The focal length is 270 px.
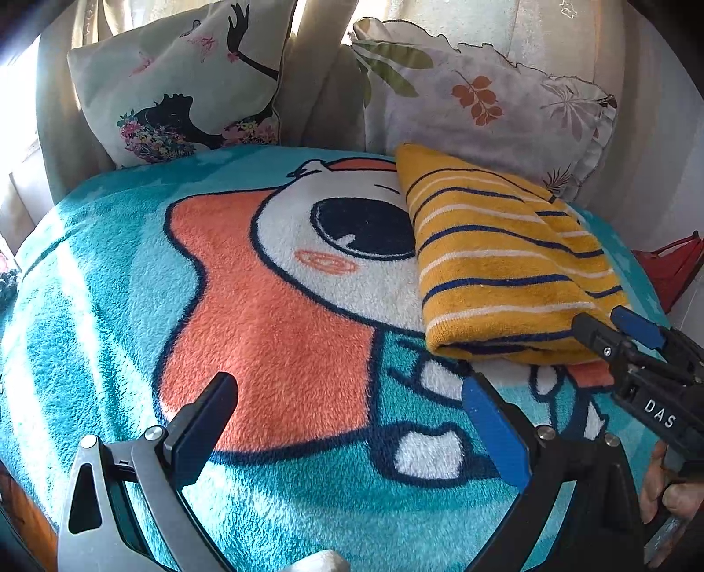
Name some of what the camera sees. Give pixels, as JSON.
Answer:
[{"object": "blanket", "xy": [110, 286]}]

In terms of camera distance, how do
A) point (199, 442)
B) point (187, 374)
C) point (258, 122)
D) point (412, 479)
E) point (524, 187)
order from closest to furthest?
point (199, 442) → point (412, 479) → point (187, 374) → point (524, 187) → point (258, 122)

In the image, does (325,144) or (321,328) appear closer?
(321,328)

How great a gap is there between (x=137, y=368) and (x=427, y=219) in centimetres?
22.8

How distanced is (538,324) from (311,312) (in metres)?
0.148

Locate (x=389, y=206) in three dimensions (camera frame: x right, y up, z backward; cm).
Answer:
(4.0, 9.2, -26.6)

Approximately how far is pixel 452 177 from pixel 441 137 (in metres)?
0.191

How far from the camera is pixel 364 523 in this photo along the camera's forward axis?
0.311 ft

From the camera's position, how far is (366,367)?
6.03 inches

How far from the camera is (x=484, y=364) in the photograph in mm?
160

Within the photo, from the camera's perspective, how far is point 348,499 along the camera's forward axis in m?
0.103

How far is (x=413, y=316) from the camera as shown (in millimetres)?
182

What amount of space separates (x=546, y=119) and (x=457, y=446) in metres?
0.454

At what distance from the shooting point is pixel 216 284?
0.591 feet

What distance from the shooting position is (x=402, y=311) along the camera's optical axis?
0.603 feet

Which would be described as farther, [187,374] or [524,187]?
[524,187]

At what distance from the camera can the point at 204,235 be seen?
215 millimetres

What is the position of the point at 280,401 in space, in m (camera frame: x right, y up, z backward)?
(-0.037, -0.056, -0.132)
